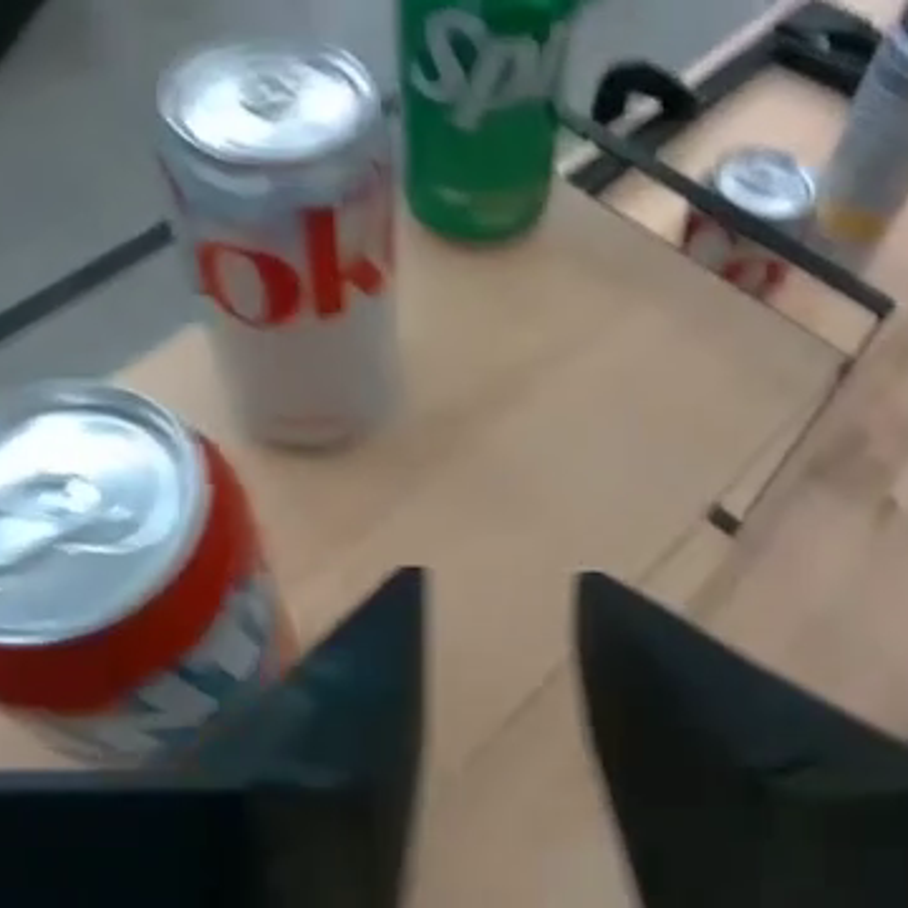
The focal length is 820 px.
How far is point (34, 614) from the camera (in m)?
0.135
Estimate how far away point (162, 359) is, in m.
0.318
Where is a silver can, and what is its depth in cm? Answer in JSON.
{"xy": [286, 228], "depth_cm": 20.8}
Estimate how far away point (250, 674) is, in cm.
17.1
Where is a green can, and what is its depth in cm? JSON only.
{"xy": [483, 102], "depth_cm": 28.8}
